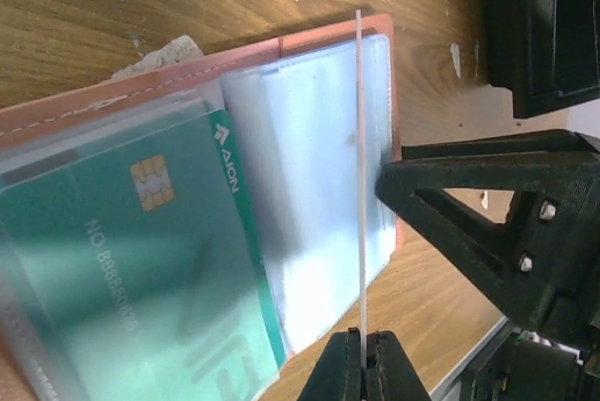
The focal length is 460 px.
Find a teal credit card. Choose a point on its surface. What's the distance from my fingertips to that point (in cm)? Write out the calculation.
Where the fingertips would meet: at (365, 361), depth ~ 9.5 cm
Teal credit card: at (127, 250), depth ~ 9.3 cm
Forward = object depth - fingertip depth = 9.3 - 9.5 = -0.2 cm
Right of the fingertips ~ -4.9 cm
Down from the fingertips ~ -2.3 cm
Total distance = sqrt(forward**2 + right**2 + down**2) = sqrt((-0.2)**2 + (-4.9)**2 + (-2.3)**2) = 5.4 cm
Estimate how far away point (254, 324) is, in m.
0.131
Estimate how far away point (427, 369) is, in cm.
28.8
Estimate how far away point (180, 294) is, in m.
0.106
